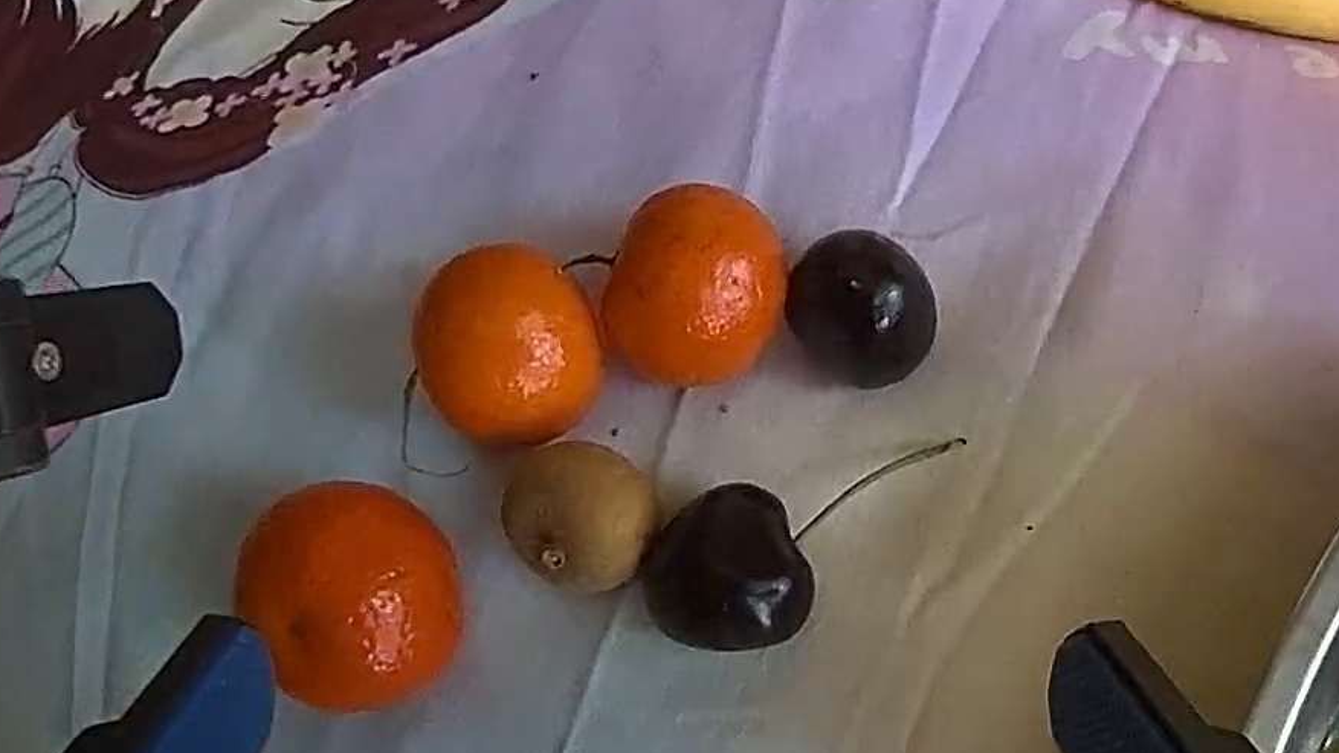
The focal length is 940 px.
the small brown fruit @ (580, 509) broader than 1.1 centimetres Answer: Yes.
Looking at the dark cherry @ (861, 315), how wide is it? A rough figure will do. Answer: 3 centimetres.
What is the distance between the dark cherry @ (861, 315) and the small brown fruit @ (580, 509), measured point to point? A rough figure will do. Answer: 6 centimetres.
